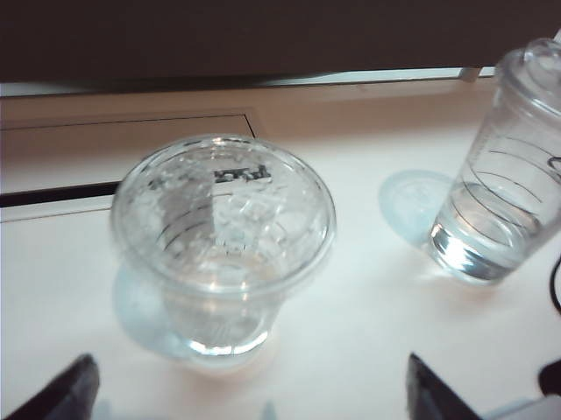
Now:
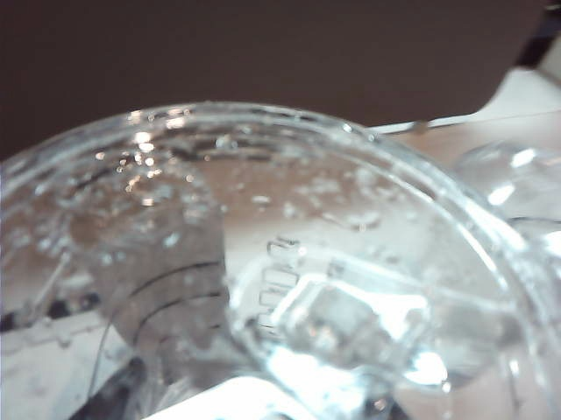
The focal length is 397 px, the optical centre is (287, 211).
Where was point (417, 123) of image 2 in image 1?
[467, 70]
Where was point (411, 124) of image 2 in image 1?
[462, 70]
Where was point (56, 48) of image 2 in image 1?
out of view
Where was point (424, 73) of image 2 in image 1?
[480, 15]
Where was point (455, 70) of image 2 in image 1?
[511, 15]
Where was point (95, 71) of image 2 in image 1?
out of view
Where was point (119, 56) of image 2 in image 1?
out of view
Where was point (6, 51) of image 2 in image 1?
out of view
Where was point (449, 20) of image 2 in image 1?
out of view
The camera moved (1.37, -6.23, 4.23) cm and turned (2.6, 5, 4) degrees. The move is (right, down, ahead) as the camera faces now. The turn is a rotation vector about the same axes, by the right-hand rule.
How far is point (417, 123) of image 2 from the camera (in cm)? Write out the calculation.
Match in image 1: (467, 70)
Lens distortion: small
Without the rotation = (467, 70) rotated by (-2.6, -5, -4) degrees = (415, 84)
Shift in y = 84 − 123 = -39 px
Pixels from centre = 84 − 211 = -127 px
Depth = (focal length × move down − pixels from centre × move ahead) ÷ shift = (397 × (-6.23) − (-127) × 4.23) ÷ (-39) = (-2473.31 − (-537.21)) ÷ (-39) = -1936.1 ÷ (-39) = 49.6 cm
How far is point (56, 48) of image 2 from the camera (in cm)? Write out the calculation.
Match in image 1: out of view, so can't triangulate
Estimated depth ≈ 26.6 cm
